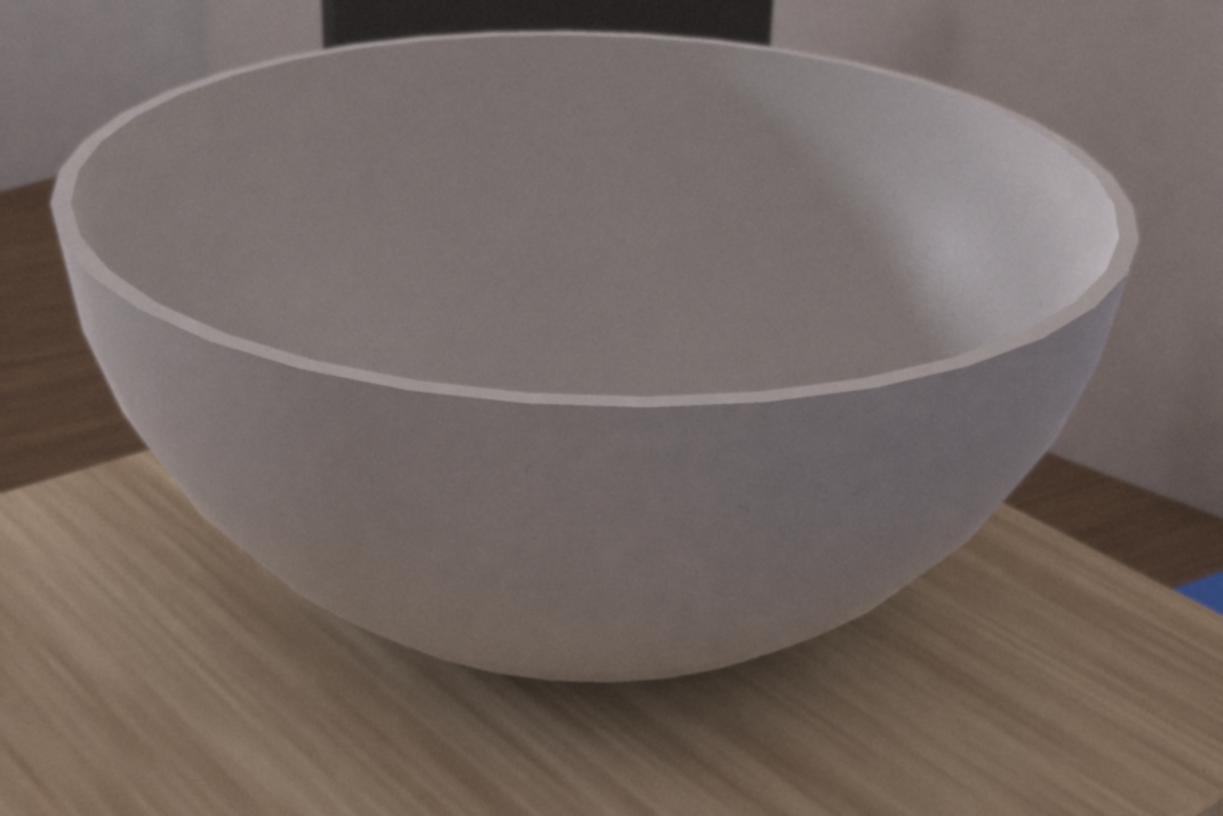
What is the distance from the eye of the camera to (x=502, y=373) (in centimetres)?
38.4

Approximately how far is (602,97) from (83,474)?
0.417 feet

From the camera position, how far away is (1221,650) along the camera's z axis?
1.064 feet

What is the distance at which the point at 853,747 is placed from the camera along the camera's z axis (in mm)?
296

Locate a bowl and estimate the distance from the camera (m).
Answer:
[600,286], 0.392 m

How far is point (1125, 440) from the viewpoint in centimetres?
269.9

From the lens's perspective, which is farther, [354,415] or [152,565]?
[152,565]

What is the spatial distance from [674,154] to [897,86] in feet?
0.162

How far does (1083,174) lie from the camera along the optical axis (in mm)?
324

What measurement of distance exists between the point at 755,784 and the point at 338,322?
0.134 m

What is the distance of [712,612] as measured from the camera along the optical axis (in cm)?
26.4

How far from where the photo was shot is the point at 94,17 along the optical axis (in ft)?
11.991

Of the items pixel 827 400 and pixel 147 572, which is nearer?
pixel 827 400

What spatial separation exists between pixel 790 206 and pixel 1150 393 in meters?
2.371

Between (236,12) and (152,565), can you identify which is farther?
(236,12)

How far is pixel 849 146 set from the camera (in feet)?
1.237

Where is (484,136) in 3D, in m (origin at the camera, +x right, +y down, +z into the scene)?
(-0.026, -0.055, 0.389)

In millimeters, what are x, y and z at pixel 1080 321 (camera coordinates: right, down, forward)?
(65, -12, 267)
